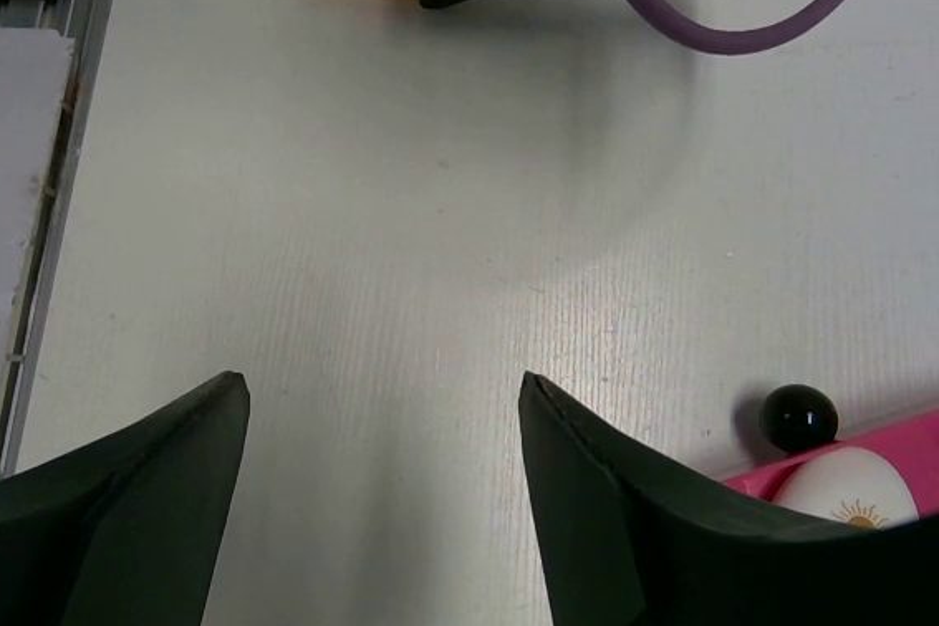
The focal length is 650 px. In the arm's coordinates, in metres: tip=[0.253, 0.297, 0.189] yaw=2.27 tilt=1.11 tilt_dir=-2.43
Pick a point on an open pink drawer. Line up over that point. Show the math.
Open pink drawer: at (906, 449)
Where the gripper would land: (410, 430)
Offset right in the image ≈ 0.227 m
Offset up in the image ≈ -0.009 m
Image right, in the arm's axes = (cos(yaw), sin(yaw)) = (cos(2.27), sin(2.27)) = (-0.644, 0.765)
Image up, in the arm's axes = (-sin(yaw), cos(yaw)) = (-0.765, -0.644)
Move = offset right × image right + offset up × image up = 0.227 × (-0.644, 0.765) + (-0.009) × (-0.765, -0.644) = (-0.139, 0.179) m
New position = tip + move = (0.253, 0.297) + (-0.139, 0.179) = (0.114, 0.476) m
Length of the move = √((-0.139)² + 0.179²) = 0.227 m
Lined up before moving (within 0.02 m)? 0.227 ≥ 0.02, so no
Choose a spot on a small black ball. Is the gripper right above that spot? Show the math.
Small black ball: at (799, 413)
Where the gripper would land: (410, 430)
Offset right in the image ≈ 0.169 m
Offset up in the image ≈ 0.005 m
Image right, in the arm's axes = (cos(yaw), sin(yaw)) = (cos(2.27), sin(2.27)) = (-0.644, 0.765)
Image up, in the arm's axes = (-sin(yaw), cos(yaw)) = (-0.765, -0.644)
Move = offset right × image right + offset up × image up = 0.169 × (-0.644, 0.765) + 0.005 × (-0.765, -0.644) = (-0.113, 0.126) m
New position = tip + move = (0.253, 0.297) + (-0.113, 0.126) = (0.140, 0.423) m
Length of the move = √((-0.113)² + 0.126²) = 0.169 m
Lined up (within 0.02 m)? 0.169 ≥ 0.02, so no
